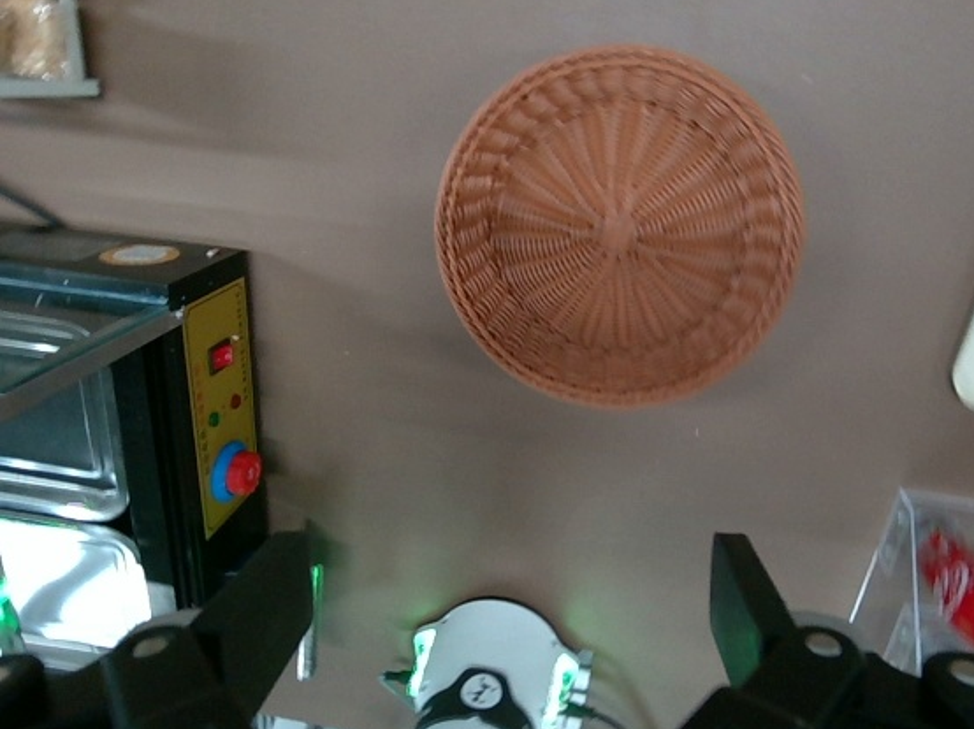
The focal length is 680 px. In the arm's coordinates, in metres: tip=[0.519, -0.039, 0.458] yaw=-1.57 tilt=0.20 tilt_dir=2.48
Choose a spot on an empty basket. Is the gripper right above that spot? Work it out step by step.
Empty basket: pixel (619, 225)
Going straight down, the gripper lands at: (614, 222)
Error right in the image: about 0.005 m
Error up in the image: about -0.003 m
Image right, in the arm's axes = (cos(yaw), sin(yaw)) = (cos(-1.57), sin(-1.57)) = (0.001, -1.000)
Image up, in the arm's axes = (-sin(yaw), cos(yaw)) = (1.000, 0.001)
Move = error right * image right + error up * image up = 0.005 * (0.001, -1.000) + (-0.003) * (1.000, 0.001) = (-0.003, -0.005) m
New position = tip + move = (0.519, -0.039) + (-0.003, -0.005) = (0.516, -0.044) m
Length of the move = sqrt((-0.003)^2 + (-0.005)^2) = 0.006 m
Lined up (within 0.02 m)? 0.006 < 0.02, so yes
